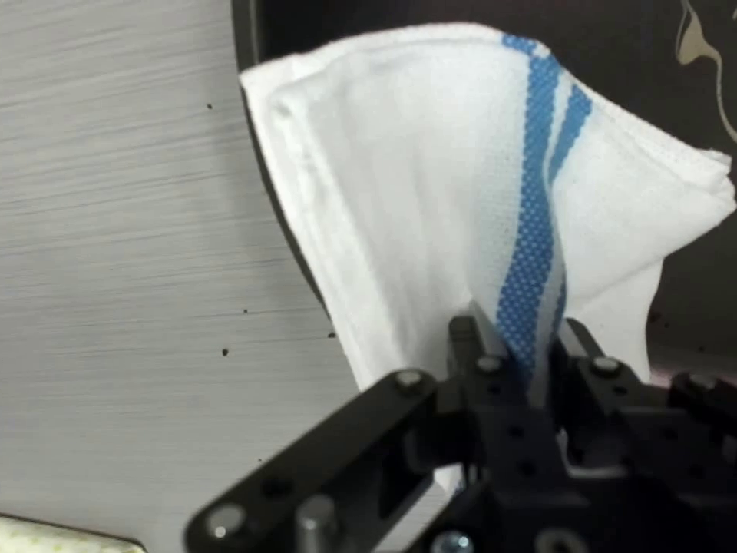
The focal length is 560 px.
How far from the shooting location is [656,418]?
3.90 inches

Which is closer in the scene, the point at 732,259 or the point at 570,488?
the point at 570,488

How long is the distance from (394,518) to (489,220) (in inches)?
3.13

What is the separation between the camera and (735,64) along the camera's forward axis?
16.4 centimetres

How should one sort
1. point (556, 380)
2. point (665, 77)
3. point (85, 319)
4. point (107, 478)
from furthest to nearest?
point (107, 478) > point (85, 319) > point (665, 77) > point (556, 380)

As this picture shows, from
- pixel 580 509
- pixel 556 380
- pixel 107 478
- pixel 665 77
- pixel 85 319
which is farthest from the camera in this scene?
pixel 107 478

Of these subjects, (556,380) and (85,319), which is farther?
(85,319)

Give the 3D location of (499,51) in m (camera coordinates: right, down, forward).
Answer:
(0.034, -0.059, 0.144)

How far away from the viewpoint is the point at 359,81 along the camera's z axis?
0.486ft

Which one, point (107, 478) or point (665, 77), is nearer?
point (665, 77)

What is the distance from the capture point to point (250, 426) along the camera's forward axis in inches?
12.19

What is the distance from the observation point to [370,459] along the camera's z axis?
0.320ft

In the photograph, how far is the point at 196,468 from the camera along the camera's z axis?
0.34 metres

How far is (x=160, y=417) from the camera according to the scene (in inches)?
12.80

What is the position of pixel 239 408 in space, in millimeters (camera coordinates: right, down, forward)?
(-68, 70, 304)

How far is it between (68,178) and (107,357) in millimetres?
103

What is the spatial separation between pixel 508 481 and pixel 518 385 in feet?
0.12

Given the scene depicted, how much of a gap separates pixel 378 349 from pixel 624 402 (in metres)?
0.07

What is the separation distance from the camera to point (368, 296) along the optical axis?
0.16m

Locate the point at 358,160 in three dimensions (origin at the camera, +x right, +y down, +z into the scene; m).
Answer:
(-0.003, -0.031, 0.153)

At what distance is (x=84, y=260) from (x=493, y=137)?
0.691 feet

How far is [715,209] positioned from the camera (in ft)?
0.53
